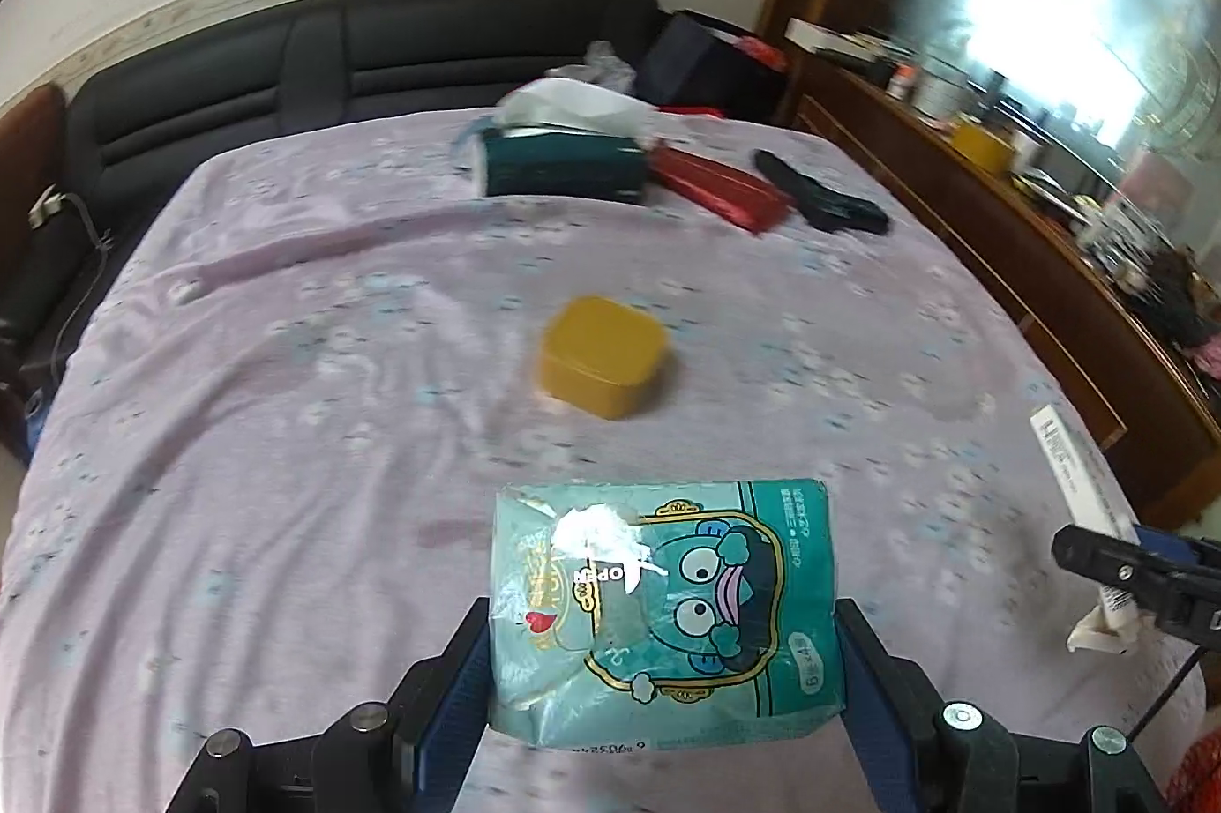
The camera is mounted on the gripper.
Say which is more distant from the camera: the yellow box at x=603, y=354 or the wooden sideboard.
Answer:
the wooden sideboard
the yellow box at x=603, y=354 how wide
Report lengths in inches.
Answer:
roughly 2.7 inches
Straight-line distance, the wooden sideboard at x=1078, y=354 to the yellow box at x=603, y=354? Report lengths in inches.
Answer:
roughly 25.5 inches
